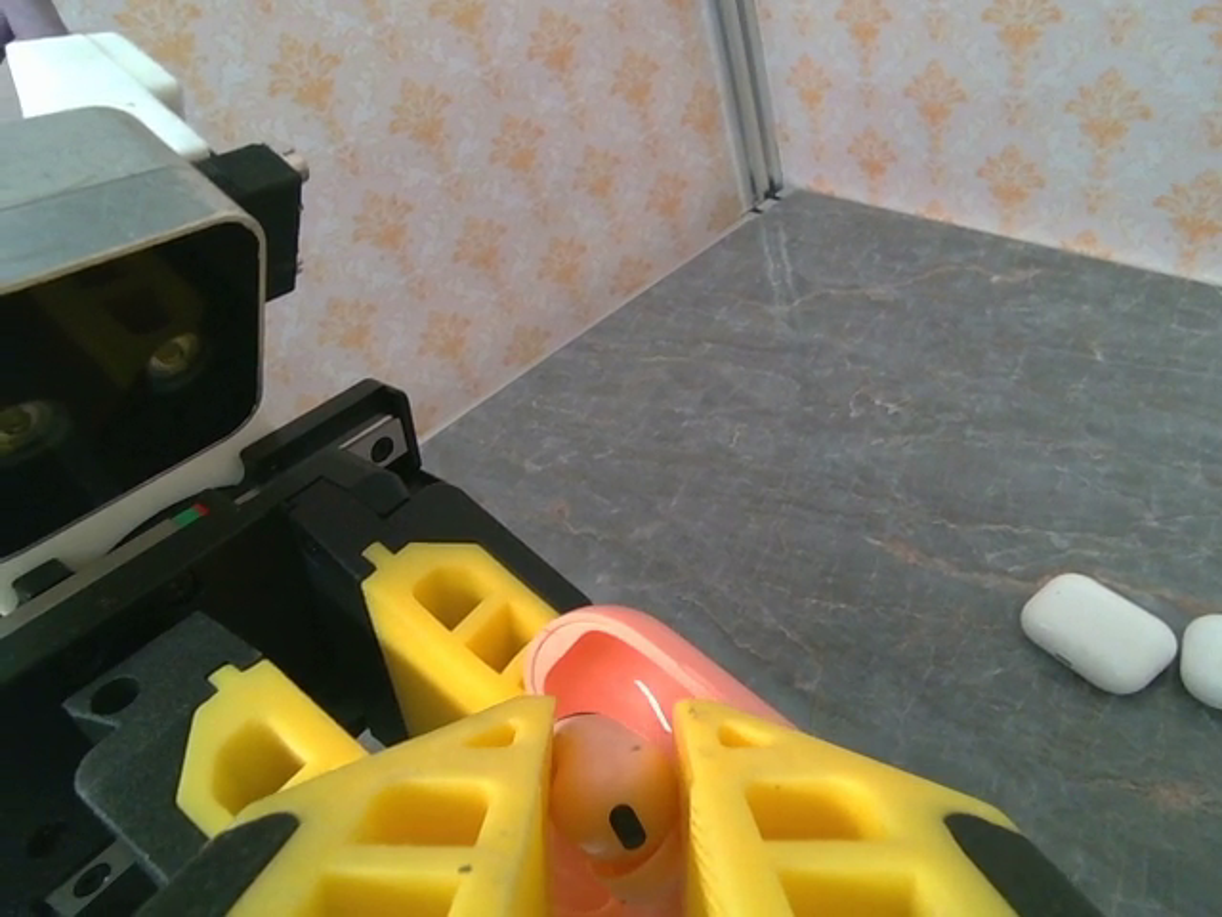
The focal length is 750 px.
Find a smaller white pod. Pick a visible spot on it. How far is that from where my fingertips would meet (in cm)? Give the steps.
Where the fingertips would meet: at (621, 733), depth ≈ 9.3 cm
Smaller white pod: at (1075, 619), depth ≈ 35.6 cm
Ahead = object depth - fingertip depth = 35.6 - 9.3 = 26.3 cm
Right of the fingertips ≈ 21.9 cm
Down from the fingertips ≈ 4.5 cm
Total distance = sqrt(ahead^2 + right^2 + down^2) = sqrt(26.3^2 + 21.9^2 + 4.5^2) = 34.5 cm
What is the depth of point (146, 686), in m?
0.102
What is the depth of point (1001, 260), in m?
0.601
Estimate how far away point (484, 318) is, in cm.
74.0
